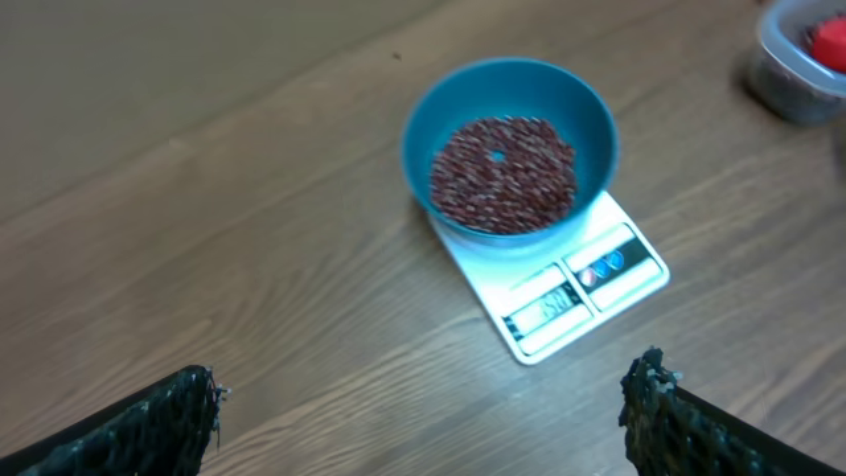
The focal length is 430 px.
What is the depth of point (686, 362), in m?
0.351
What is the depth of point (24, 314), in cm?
46.3
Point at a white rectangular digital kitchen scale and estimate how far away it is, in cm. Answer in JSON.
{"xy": [557, 283], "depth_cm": 37.2}
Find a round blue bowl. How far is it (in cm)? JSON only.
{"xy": [500, 86], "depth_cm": 38.9}
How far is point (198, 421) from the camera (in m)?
0.090
